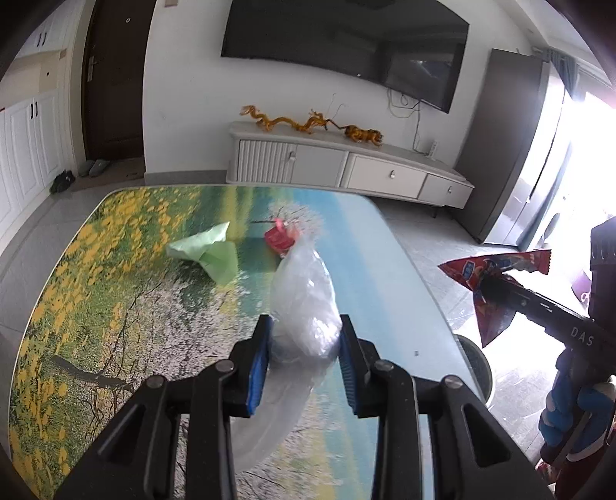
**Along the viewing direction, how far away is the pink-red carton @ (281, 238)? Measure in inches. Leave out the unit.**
12.4

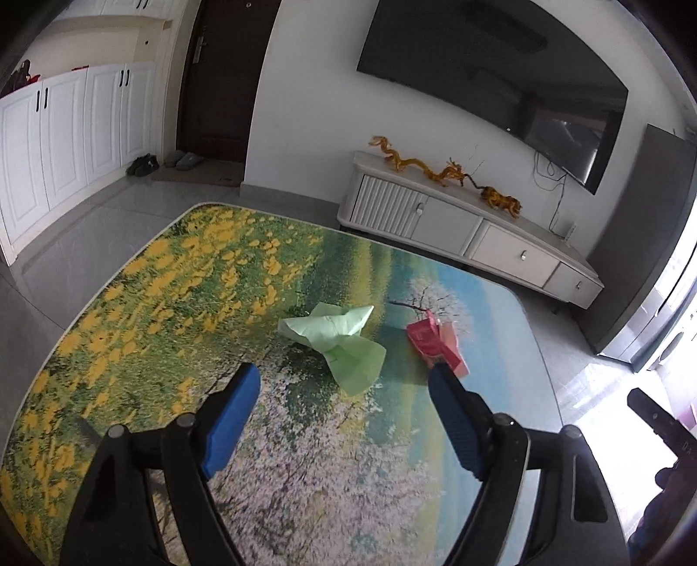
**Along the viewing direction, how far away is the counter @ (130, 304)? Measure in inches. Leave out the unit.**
8.5

